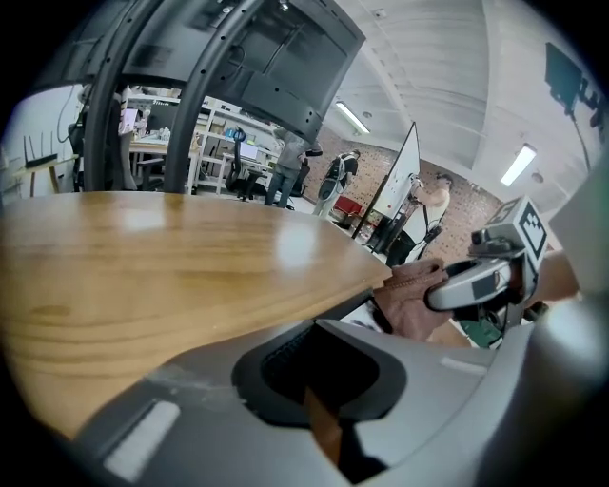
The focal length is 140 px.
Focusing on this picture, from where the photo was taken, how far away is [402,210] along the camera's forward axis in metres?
2.679

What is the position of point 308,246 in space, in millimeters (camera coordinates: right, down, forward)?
(3, 0, 273)

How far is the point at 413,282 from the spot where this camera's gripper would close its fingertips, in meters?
0.097

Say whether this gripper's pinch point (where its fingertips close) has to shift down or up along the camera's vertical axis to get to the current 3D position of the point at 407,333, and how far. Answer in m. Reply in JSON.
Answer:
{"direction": "down", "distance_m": 0.028}

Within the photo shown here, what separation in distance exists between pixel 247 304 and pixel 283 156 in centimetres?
230.4

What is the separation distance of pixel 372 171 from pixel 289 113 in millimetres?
3645

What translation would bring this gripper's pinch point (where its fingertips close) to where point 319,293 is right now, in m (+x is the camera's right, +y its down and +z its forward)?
(0.007, 0.004, 0.063)

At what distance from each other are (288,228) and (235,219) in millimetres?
112

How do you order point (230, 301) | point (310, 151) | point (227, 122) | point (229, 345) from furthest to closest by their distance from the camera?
point (227, 122), point (310, 151), point (230, 301), point (229, 345)

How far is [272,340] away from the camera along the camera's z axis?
71 millimetres

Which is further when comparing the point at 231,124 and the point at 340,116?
the point at 340,116

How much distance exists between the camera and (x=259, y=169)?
218.8 cm

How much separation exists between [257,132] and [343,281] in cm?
391.6

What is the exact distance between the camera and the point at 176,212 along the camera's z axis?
188 millimetres

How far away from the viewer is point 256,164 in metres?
2.106

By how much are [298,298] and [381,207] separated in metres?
1.431

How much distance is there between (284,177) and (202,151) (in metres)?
1.537

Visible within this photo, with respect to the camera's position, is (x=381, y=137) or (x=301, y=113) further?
(x=381, y=137)

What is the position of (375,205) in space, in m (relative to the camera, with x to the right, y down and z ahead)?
(0.600, -0.362, 1.168)

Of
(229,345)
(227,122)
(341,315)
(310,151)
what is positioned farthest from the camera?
(227,122)

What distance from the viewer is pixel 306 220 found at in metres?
0.416

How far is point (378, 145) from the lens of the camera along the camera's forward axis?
295.3 cm

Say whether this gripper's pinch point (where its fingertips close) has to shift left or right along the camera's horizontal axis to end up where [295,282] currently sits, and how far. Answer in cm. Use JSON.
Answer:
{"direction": "left", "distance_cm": 2.2}

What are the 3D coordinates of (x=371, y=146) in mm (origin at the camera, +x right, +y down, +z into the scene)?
(1681, -2640, 3116)

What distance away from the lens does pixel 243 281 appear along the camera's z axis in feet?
0.468

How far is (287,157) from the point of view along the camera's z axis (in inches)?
74.76
